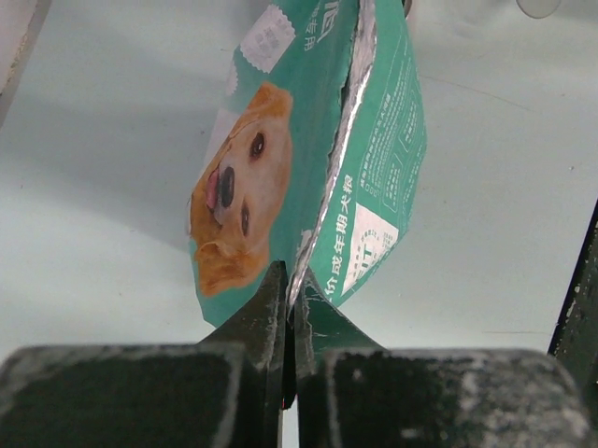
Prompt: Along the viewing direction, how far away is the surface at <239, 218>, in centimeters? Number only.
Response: 19.2

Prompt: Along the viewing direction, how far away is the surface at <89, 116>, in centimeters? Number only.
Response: 49.3

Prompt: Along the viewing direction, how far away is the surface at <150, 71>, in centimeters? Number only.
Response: 49.2

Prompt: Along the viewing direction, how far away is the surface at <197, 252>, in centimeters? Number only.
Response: 21.8

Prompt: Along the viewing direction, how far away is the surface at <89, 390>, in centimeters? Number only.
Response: 3.2

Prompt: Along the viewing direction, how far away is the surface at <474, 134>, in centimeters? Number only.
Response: 46.0

